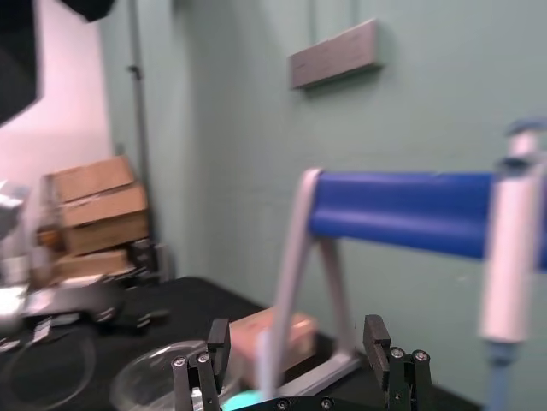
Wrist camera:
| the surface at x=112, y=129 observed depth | 2.40 m |
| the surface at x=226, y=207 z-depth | 1.30 m |
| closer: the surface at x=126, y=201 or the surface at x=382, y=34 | the surface at x=382, y=34 |
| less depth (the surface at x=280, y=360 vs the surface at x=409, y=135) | the surface at x=280, y=360 |
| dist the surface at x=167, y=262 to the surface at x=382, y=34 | 1.44 m |
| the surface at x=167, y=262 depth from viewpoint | 1.73 m |
